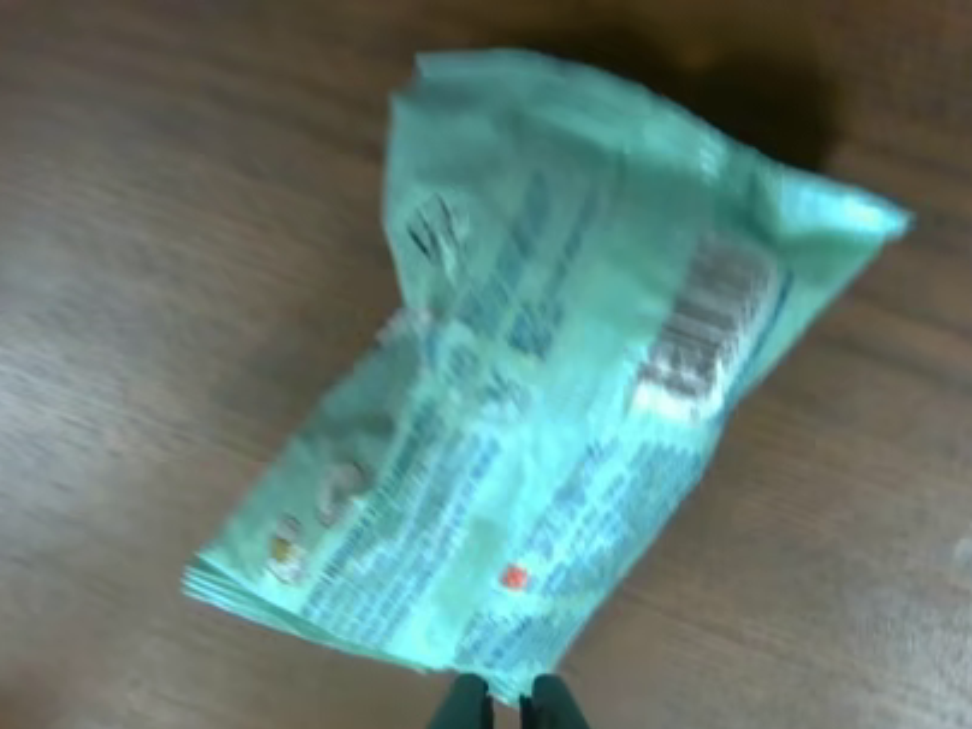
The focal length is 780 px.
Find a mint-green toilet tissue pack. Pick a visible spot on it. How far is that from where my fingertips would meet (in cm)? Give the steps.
Where the fingertips would meet: pixel (498, 717), depth ~ 9.5 cm
Mint-green toilet tissue pack: pixel (621, 253), depth ~ 11.1 cm
Ahead = object depth - fingertip depth = 11.1 - 9.5 = 1.6 cm
Right of the fingertips ~ 1.7 cm
Down from the fingertips ~ -6.0 cm
Total distance = sqrt(ahead**2 + right**2 + down**2) = sqrt(1.6**2 + 1.7**2 + (-6.0)**2) = 6.4 cm
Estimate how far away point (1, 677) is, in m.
0.244
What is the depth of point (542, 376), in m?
0.115
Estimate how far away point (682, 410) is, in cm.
11.4
